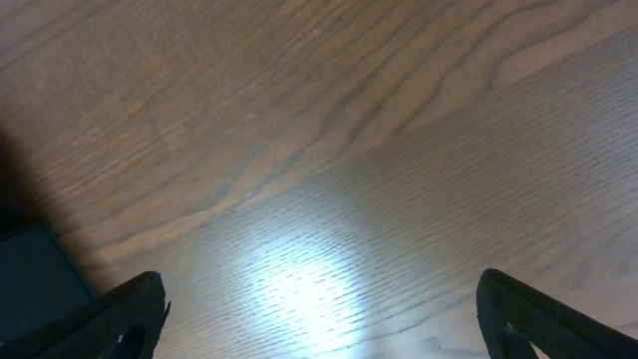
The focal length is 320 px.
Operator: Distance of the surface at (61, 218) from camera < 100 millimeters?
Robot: no
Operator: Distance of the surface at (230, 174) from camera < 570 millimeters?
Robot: yes
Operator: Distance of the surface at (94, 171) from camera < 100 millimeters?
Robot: no
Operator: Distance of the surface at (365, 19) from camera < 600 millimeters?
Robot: yes
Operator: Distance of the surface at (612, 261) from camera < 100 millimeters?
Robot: no
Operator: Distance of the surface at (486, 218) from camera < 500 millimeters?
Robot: yes
